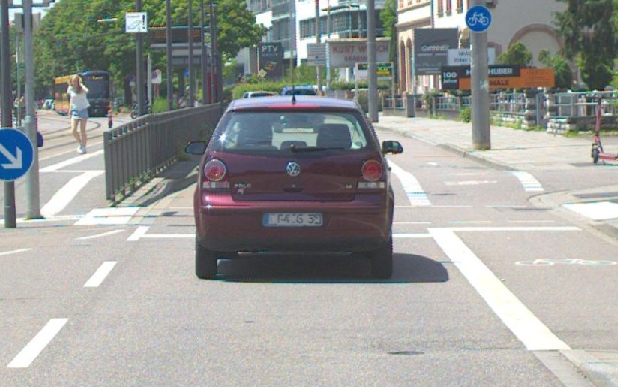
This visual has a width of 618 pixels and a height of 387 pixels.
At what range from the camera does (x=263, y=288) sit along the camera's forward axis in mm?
18965

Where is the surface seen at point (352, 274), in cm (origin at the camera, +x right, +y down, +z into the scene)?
(35, 63, 2022)

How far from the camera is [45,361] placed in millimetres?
13880

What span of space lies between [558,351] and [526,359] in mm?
551

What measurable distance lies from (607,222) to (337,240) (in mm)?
8443

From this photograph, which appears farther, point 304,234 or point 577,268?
point 577,268

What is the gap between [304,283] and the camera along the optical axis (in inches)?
761

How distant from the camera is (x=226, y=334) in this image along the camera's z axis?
15512 millimetres

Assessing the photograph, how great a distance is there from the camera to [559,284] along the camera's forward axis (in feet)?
63.8

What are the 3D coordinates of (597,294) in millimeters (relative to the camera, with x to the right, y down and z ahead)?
(2088, 727, 18673)

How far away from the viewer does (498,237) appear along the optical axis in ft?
82.4

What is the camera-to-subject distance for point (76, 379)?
13081 mm

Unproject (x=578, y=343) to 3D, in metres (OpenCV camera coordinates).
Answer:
(1.57, 0.86, 15.03)

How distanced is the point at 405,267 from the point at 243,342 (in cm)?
528

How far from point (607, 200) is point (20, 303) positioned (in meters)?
15.1

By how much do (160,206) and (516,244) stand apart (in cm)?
747

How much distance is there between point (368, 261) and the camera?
72.0 feet

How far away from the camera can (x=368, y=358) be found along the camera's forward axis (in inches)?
554

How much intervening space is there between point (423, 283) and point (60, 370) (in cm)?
631
